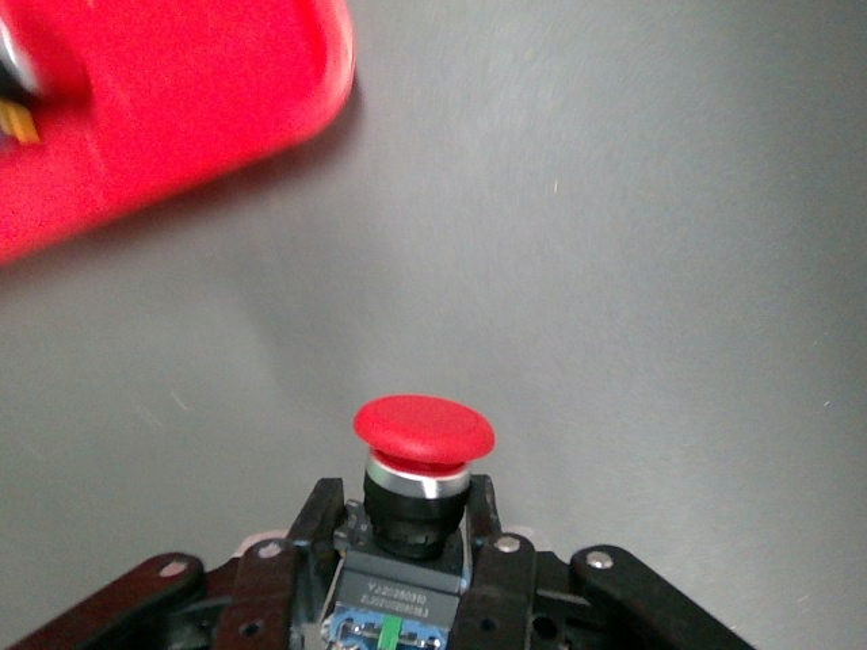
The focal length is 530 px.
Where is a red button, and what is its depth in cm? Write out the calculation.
Pixel: (423, 427)
Edge pixels: (355, 431), (494, 436)
Size in pixels = √((494 − 355)² + (436 − 431)²) = 139 px
Physical size ≈ 3.8 cm
Depth = focal length × physical size / size in pixels = 530 × 3.8 / 139 = 14.5 cm
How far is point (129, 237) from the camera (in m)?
0.271
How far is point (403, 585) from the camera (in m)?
0.131
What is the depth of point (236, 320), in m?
0.271
